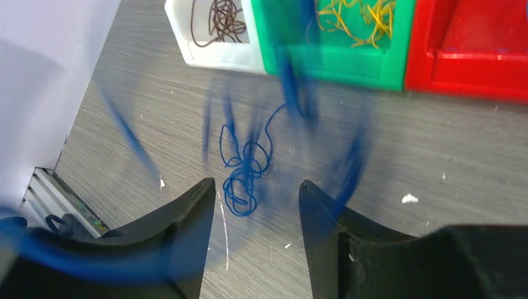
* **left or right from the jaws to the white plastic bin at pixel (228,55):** Left.
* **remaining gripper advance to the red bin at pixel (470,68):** 5.6 cm.
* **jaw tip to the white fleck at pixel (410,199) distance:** 12.3 cm.
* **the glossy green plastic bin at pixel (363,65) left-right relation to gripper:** Right.
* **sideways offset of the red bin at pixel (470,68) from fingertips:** Right by 12.7 cm.
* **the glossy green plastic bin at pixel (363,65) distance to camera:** 19.6 cm.
